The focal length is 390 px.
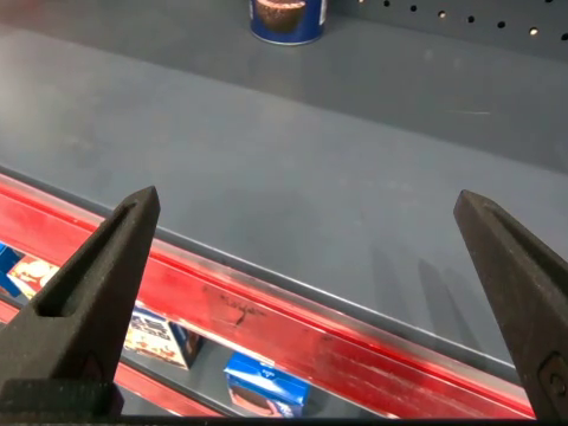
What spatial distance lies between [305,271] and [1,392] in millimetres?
127

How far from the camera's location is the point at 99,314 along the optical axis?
0.079 m

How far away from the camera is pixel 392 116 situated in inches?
9.31

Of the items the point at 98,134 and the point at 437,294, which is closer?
the point at 437,294

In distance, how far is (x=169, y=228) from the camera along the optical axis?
18.7 cm

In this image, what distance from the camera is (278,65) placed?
0.271m

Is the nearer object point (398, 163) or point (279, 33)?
point (398, 163)

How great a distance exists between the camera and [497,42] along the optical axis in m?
0.305

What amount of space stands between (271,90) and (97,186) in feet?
0.406

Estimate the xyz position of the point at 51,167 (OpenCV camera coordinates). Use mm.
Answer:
(-128, -25, 211)

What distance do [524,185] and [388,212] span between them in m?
0.077

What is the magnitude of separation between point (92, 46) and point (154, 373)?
0.397 meters

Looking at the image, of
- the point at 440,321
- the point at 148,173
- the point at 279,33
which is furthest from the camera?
the point at 279,33

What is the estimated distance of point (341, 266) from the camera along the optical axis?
17.5 cm

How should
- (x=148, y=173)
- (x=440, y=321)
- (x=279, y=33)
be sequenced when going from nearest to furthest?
(x=440, y=321) → (x=148, y=173) → (x=279, y=33)

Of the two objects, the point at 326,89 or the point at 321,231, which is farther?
the point at 326,89

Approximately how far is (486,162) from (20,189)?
0.258 m

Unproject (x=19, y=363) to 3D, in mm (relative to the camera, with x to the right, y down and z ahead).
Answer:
(-44, 25, 64)

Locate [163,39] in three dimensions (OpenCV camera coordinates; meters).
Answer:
(-0.091, -0.132, 0.293)

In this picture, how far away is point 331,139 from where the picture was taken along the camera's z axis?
0.225 metres

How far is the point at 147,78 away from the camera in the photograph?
0.262 meters

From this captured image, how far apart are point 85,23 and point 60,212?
187mm

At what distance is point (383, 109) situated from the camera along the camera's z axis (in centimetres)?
24.1
